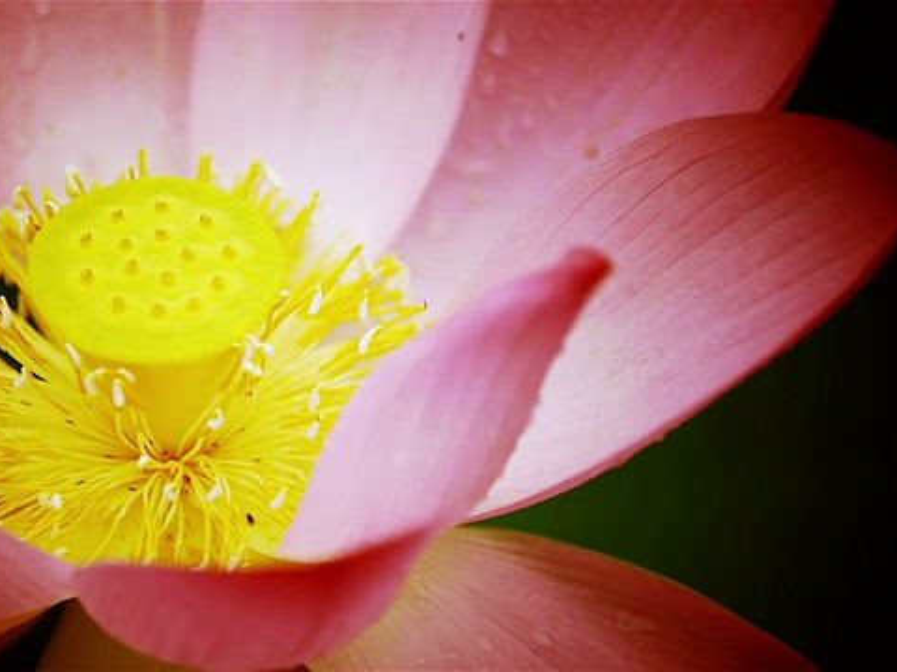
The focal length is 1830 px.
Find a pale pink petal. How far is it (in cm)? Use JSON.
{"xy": [699, 277], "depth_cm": 20.0}
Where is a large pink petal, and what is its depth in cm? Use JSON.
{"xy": [440, 415], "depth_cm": 17.0}
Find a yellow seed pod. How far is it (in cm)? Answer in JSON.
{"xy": [156, 271], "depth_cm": 22.4}
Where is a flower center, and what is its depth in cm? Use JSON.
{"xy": [141, 370], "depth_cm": 22.2}
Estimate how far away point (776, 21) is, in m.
0.224
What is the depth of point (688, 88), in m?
0.232
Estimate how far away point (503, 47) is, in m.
0.245
